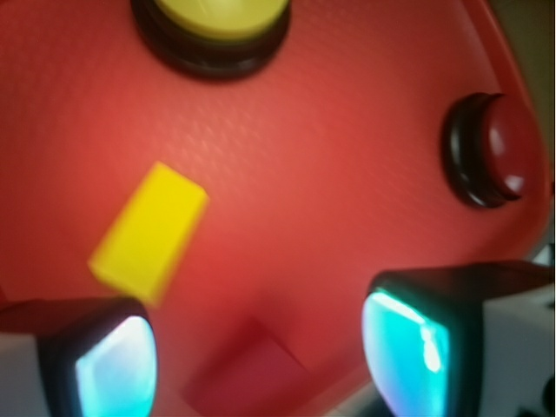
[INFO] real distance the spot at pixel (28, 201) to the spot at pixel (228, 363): 0.133 m
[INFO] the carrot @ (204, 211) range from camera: Can't see any carrot
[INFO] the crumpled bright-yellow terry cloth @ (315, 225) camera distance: Crumpled bright-yellow terry cloth not found
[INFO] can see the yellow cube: True
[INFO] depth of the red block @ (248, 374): 0.151 m
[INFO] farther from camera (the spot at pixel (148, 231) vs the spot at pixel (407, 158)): The spot at pixel (407, 158)
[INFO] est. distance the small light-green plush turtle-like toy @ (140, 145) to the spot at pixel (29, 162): Not in frame
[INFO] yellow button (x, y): (215, 26)
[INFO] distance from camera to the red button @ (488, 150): 0.170 m
